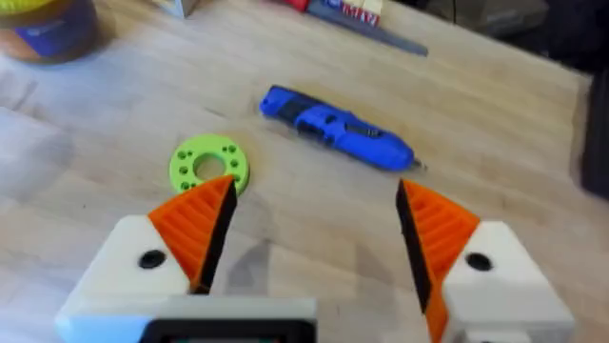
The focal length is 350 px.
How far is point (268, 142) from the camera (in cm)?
44.9
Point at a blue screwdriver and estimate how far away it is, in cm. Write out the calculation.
Pixel: (322, 122)
Edges: (264, 97), (423, 165)
Size in the image = √((423 − 264)² + (165 − 97)²) = 173 px
True size ≈ 23.0 cm
Distance = focal length × true size / size in the image = 350 × 23.0 / 173 = 46.5 cm
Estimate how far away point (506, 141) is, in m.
0.52
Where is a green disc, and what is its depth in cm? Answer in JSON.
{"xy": [204, 147], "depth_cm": 41.2}
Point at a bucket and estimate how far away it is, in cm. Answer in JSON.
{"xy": [48, 27], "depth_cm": 37.8}
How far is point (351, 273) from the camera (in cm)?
40.6
